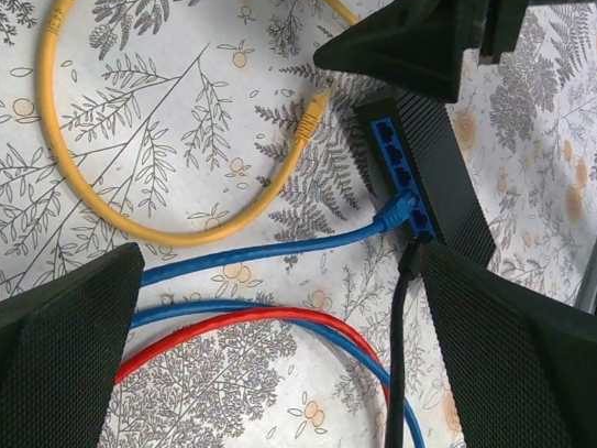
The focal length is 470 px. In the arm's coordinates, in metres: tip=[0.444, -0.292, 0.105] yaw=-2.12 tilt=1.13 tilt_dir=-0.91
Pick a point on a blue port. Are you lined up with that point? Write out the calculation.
Blue port: pixel (383, 129)
Spot straight below the gripper: (172, 248)
Gap right in the picture ≈ 0.118 m
Gap up in the picture ≈ 0.070 m
Picture right, in the arm's axes = (cos(yaw), sin(yaw)) = (cos(-2.12), sin(-2.12)) = (-0.522, -0.853)
Picture up, in the arm's axes = (-sin(yaw), cos(yaw)) = (0.853, -0.522)
Move = gap right × picture right + gap up × picture up = 0.118 × (-0.522, -0.853) + 0.070 × (0.853, -0.522) = (-0.002, -0.137) m
New position = tip + move = (0.444, -0.292) + (-0.002, -0.137) = (0.442, -0.429) m
Length of the move = √((-0.002)² + (-0.137)²) = 0.137 m
Lined up (within 0.02 m)? 0.137 ≥ 0.02, so no
